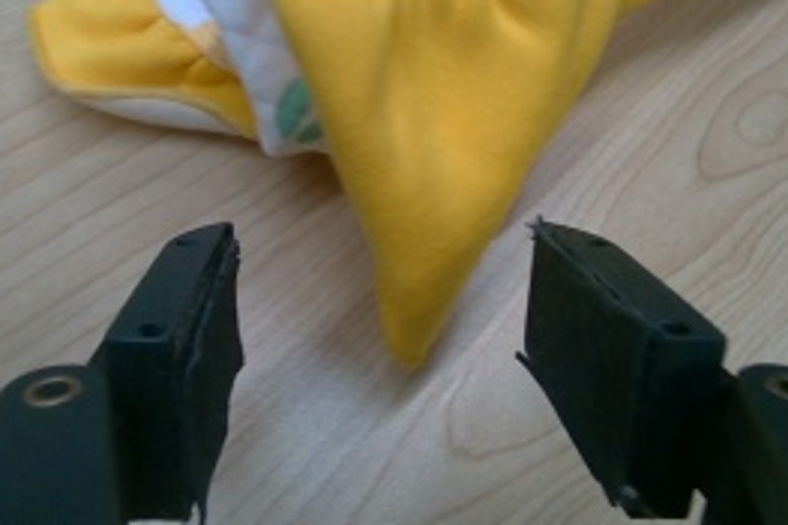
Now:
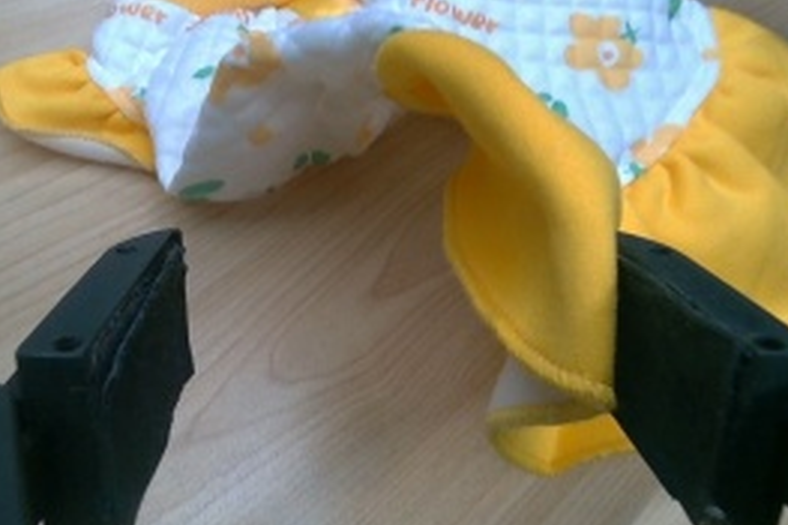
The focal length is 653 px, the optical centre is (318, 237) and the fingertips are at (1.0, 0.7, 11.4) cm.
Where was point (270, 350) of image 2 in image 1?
[448, 403]
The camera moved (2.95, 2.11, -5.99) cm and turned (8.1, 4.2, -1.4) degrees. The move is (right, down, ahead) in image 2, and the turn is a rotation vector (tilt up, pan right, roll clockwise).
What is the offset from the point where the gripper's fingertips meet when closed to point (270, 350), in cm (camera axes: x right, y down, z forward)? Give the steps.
Same point in image 1: (448, 403)
Lens distortion: small
Corrected for the turn = (448, 403) rotated by (-8.1, -4.2, 1.4) degrees = (398, 506)
Disparity in y = 506 - 350 = 156 px
Pixels from centre = 506 - 237 = 269 px
Depth = (focal length × move down - pixels from centre × move ahead) / disparity = (653 × 2.11 - 269 × (-5.99)) / 156 = (1377.83 - (-1611.31)) / 156 = 2989.14 / 156 = 19.2 cm
Right of the camera = (x - centre x) × depth / focal length = (270 - 318) × 19.2 / 653 = -1.4 cm
Down from the camera = (y - centre y) × depth / focal length = (350 - 237) × 19.2 / 653 = 3.3 cm
Offset = (right, down, depth) - fingertips = (-1.4, 3.3, 19.2) - (1.0, 0.7, 11.4) = (-2.4, 2.6, 7.8) cm
Between the fingers? no
